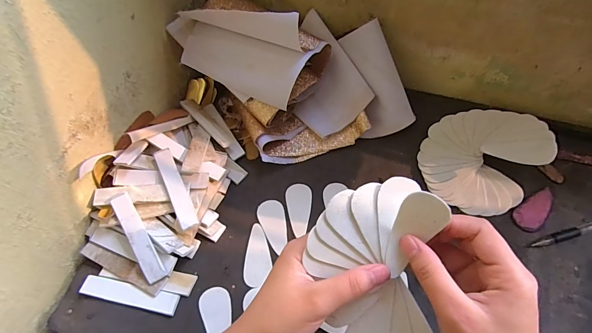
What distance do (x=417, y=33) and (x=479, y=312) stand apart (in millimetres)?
333

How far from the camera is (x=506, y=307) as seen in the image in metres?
0.20

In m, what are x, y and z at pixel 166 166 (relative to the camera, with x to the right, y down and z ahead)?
(-0.153, 0.000, 0.386)

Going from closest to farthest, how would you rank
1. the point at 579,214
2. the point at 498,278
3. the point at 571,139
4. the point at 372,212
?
the point at 498,278 → the point at 372,212 → the point at 579,214 → the point at 571,139

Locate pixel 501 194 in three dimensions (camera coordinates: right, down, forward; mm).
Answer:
(240, 33, 381)

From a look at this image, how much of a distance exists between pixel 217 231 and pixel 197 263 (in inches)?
1.63

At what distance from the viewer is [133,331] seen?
329mm

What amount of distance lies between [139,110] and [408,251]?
35.6 centimetres

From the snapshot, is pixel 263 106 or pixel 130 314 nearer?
pixel 130 314

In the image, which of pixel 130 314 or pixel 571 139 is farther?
pixel 571 139

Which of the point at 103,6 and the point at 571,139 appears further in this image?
the point at 571,139

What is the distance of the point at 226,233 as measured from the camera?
1.270 ft

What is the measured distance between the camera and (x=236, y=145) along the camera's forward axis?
43.8 cm

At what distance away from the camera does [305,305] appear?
0.751 ft

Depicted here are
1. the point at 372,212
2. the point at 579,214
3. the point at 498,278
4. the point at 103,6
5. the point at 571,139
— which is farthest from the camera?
the point at 571,139

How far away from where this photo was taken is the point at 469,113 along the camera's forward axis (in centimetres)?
42.4

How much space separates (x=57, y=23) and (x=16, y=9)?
0.03 m

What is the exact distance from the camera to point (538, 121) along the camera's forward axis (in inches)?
14.67

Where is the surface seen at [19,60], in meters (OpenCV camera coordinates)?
(-0.229, -0.088, 0.271)

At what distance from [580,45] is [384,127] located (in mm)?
221

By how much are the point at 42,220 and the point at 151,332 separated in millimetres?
158

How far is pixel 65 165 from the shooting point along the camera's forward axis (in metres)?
0.34

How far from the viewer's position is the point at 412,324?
0.25m
